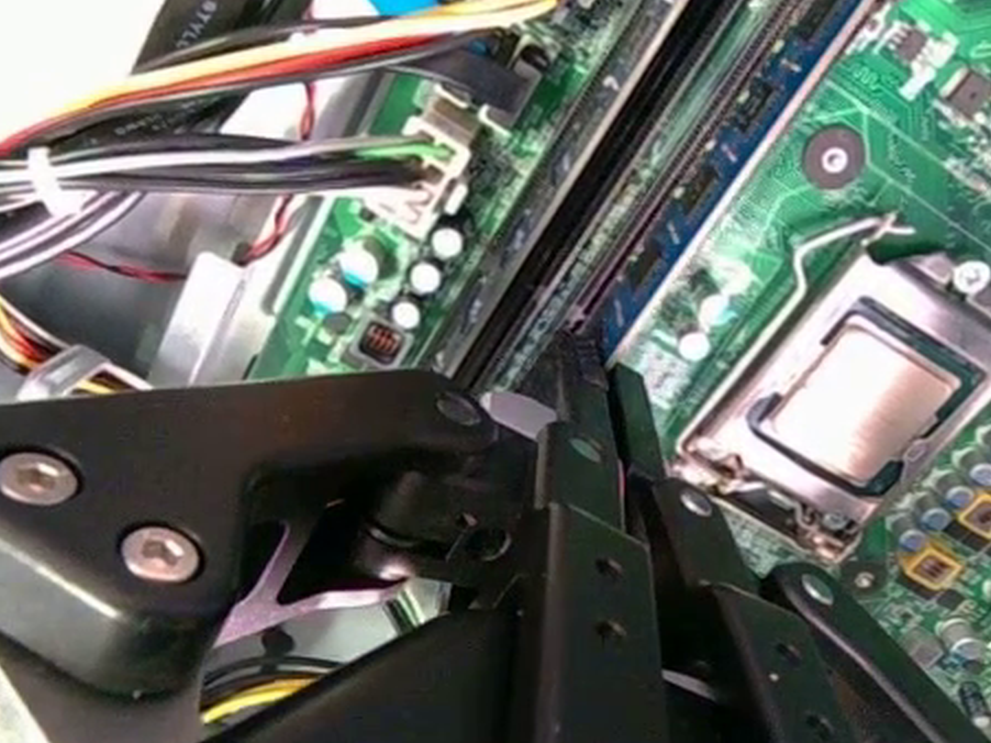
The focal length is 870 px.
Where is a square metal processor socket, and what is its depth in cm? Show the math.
Position in the image: (869, 394)
Edges: (813, 464), (909, 349)
Size in the image = sqrt((909 - 813)^2 + (464 - 349)^2) = 150 px
Real size ≈ 3.2 cm
Distance = focal length * real size / size in the image = 870 * 3.2 / 150 = 18.6 cm
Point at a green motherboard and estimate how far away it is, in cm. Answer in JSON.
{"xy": [912, 311], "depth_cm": 17.8}
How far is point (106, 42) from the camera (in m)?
0.179
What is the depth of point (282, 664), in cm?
25.1
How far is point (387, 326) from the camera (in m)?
0.183
